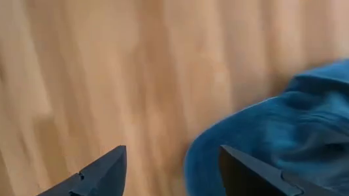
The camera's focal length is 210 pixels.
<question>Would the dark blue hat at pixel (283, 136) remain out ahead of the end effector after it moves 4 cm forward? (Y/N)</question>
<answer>Y.</answer>
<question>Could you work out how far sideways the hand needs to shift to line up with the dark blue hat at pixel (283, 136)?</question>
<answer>11.2 cm right.</answer>
